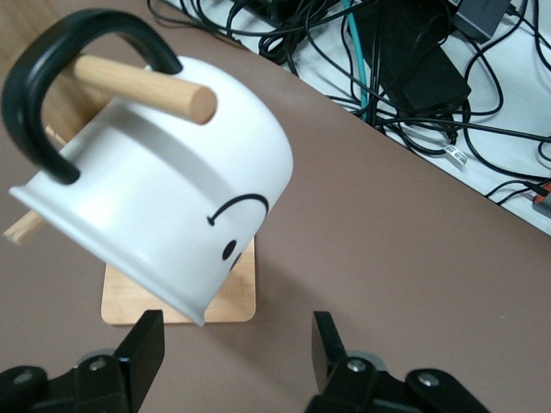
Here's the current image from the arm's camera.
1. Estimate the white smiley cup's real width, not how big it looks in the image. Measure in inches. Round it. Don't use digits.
Four inches.
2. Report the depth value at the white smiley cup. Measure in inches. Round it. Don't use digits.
Five inches.
